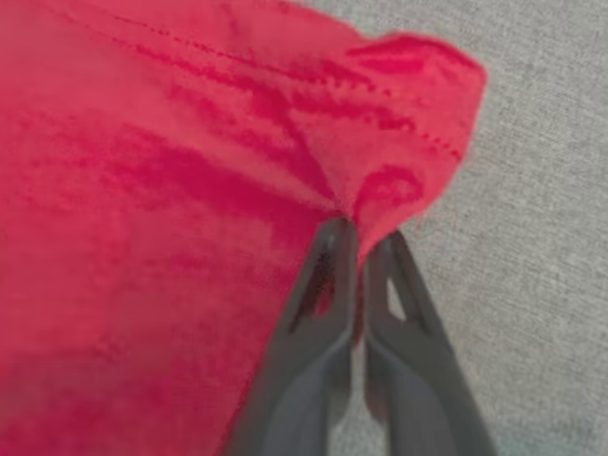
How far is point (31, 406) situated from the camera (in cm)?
16.0

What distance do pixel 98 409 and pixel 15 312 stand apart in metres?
0.032

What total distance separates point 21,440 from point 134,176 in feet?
0.227

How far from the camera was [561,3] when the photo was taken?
0.612 feet

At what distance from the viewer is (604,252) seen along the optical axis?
176 millimetres

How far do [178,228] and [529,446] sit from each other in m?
0.110

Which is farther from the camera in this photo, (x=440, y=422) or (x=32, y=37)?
(x=32, y=37)

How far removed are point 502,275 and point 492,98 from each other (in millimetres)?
51

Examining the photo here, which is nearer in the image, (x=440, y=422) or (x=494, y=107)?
(x=440, y=422)

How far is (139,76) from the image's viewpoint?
0.163 metres

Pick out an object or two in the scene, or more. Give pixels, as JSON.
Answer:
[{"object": "garment", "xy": [400, 106]}]

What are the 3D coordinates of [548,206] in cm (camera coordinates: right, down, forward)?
(7.0, -0.6, 17.6)

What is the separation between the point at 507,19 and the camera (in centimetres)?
18.4

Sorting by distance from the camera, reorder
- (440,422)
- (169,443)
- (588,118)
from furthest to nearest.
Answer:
(588,118) > (169,443) > (440,422)

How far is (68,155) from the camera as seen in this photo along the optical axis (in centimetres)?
16.2

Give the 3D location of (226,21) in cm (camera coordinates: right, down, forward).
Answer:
(-2.1, -5.6, 16.6)

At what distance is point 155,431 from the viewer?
0.159 meters

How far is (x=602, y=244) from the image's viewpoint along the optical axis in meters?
0.176
